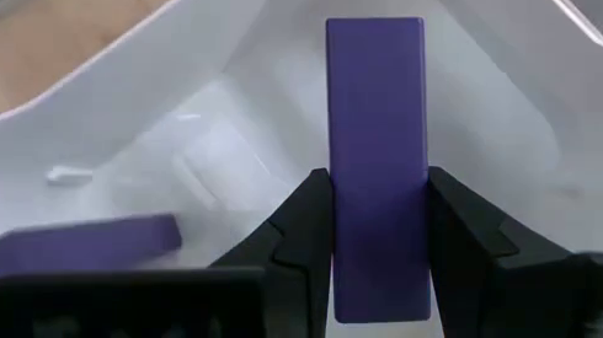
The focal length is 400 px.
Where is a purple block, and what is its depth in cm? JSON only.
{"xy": [373, 44], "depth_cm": 9.4}
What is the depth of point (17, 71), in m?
0.174
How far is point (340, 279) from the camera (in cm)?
9.0
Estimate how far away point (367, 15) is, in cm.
17.4
